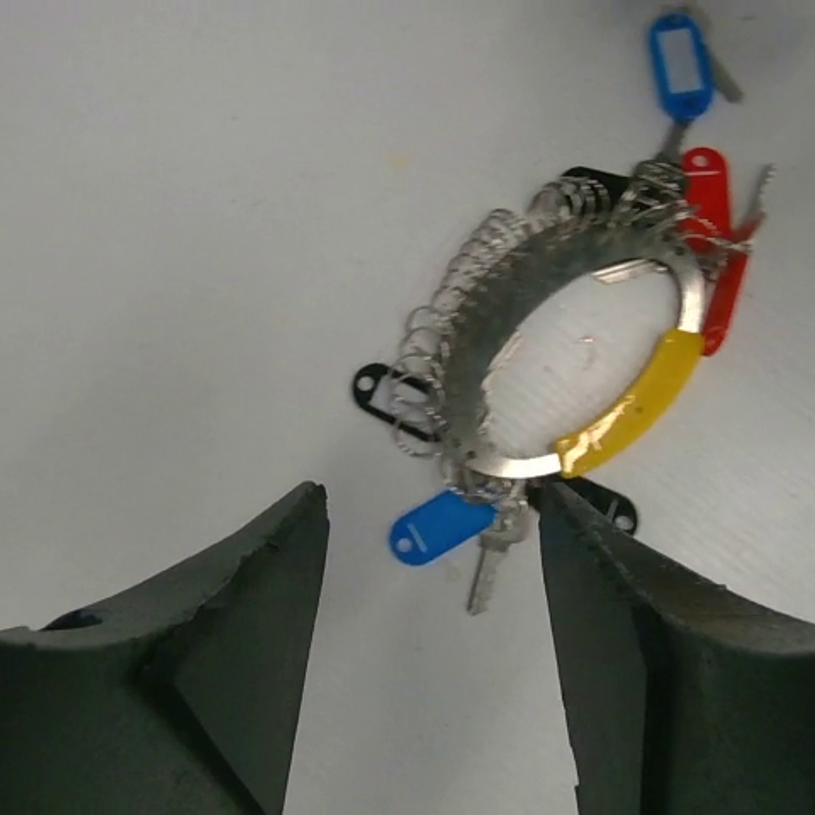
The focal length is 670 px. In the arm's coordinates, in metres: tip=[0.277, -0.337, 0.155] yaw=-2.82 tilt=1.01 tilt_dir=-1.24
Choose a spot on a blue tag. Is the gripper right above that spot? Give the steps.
Blue tag: at (440, 525)
Going straight down, the gripper lands at: (445, 497)
Error right in the image ≈ -0.002 m
Error up in the image ≈ -0.011 m
Image right, in the arm's axes = (cos(yaw), sin(yaw)) = (cos(-2.82), sin(-2.82)) = (-0.949, -0.316)
Image up, in the arm's axes = (-sin(yaw), cos(yaw)) = (0.316, -0.949)
Move = error right × image right + error up × image up = -0.002 × (-0.949, -0.316) + (-0.011) × (0.316, -0.949) = (-0.002, 0.011) m
New position = tip + move = (0.277, -0.337) + (-0.002, 0.011) = (0.275, -0.326) m
Length of the move = √((-0.002)² + 0.011²) = 0.011 m
Lined up (within 0.02 m)? 0.011 < 0.02, so yes
